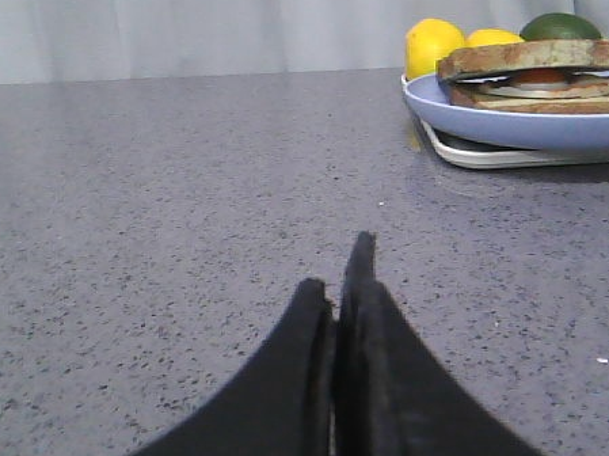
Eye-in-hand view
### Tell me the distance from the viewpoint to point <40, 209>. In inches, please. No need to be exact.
18 in, roughly.

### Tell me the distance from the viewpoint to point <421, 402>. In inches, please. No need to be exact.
3 in, roughly.

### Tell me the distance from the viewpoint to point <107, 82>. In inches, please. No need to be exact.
31 in, roughly.

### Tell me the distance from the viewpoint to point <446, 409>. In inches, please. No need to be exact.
3 in, roughly.

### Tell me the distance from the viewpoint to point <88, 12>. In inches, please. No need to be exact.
29 in, roughly.

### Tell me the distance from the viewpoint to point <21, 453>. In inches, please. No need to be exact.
10 in, roughly.

